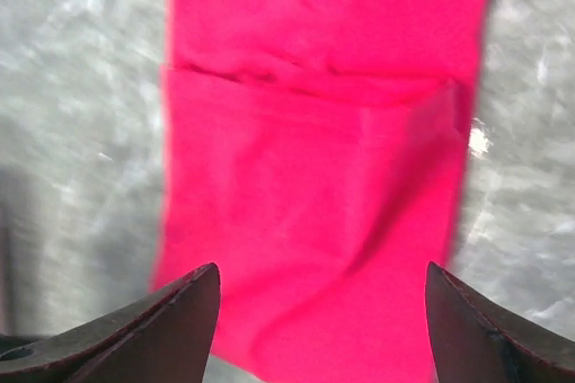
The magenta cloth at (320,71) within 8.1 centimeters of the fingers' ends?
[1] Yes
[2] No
[2] No
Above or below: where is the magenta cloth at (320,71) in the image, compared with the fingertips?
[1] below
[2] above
[2] above
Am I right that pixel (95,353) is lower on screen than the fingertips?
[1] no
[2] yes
[2] yes
